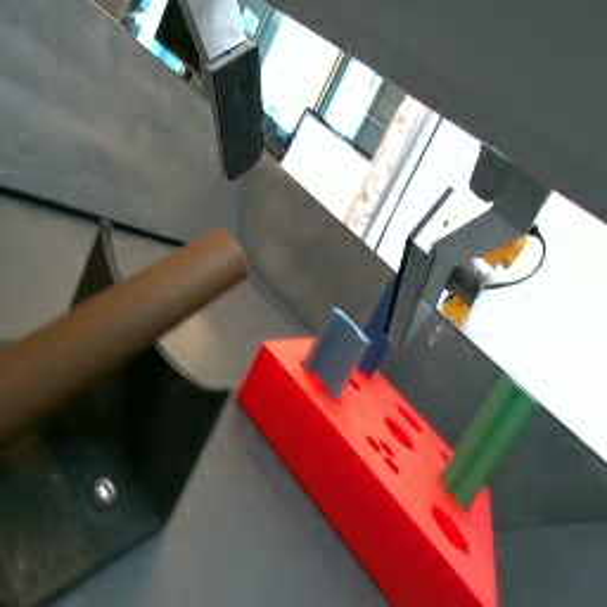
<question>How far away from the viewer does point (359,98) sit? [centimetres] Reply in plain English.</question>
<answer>Estimated at 380.1 centimetres.</answer>
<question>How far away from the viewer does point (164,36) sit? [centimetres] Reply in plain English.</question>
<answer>Estimated at 311.4 centimetres.</answer>
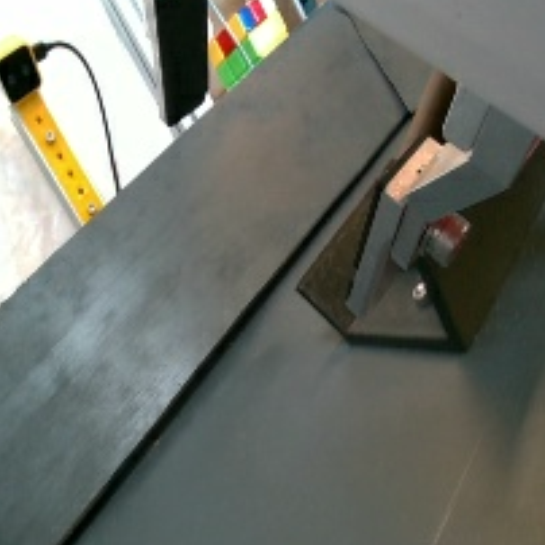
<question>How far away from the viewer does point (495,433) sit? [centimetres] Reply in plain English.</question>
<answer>Estimated at 16.7 centimetres.</answer>
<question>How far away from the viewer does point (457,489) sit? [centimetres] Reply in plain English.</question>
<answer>Estimated at 16.0 centimetres.</answer>
